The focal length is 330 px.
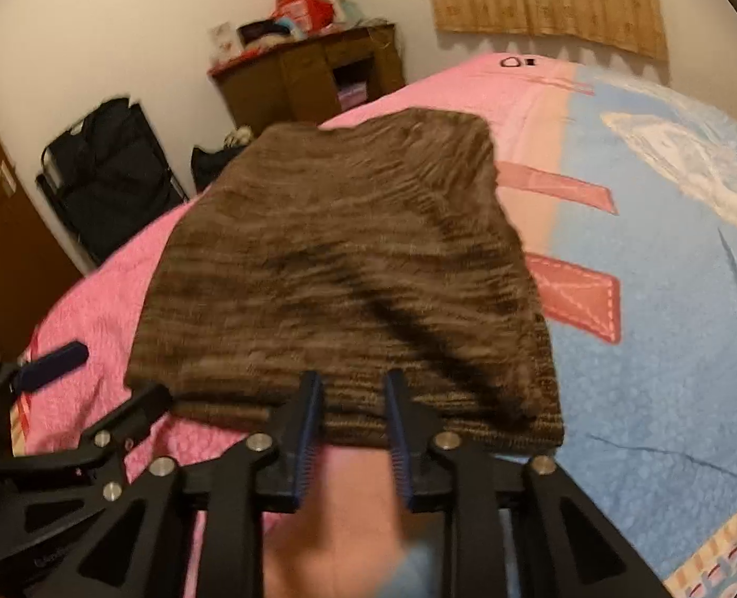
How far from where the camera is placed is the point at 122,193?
3.323 feet

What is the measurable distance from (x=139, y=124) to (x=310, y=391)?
157.2 cm

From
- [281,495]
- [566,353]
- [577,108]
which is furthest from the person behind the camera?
[577,108]

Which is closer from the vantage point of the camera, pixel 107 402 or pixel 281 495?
pixel 281 495

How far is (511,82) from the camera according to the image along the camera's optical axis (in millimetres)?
407

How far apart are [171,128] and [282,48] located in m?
0.69

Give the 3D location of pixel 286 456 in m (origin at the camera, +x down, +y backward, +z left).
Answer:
(0.039, -0.072, 0.020)

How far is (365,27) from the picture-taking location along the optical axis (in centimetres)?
137.9

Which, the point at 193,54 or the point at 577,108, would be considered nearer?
the point at 577,108

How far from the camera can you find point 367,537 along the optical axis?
79mm

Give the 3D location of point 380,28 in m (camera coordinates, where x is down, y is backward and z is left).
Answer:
(-1.651, -1.453, -0.105)

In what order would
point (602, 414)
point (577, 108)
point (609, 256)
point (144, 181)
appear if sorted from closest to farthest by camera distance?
point (602, 414)
point (609, 256)
point (577, 108)
point (144, 181)

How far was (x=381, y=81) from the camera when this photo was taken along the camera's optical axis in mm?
1660

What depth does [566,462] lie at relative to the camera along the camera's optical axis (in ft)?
0.26

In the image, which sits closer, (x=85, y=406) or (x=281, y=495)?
(x=281, y=495)

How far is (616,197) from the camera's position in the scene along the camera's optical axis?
0.16 meters

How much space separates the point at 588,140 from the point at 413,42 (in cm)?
210.4

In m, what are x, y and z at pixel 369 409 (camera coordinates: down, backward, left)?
(0.038, -0.106, 0.000)

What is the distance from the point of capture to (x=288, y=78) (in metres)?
1.17

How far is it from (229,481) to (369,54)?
204.1 cm

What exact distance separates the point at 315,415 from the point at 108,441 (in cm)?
7.6

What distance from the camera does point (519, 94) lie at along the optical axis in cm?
33.7

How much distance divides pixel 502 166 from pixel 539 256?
9.8 cm
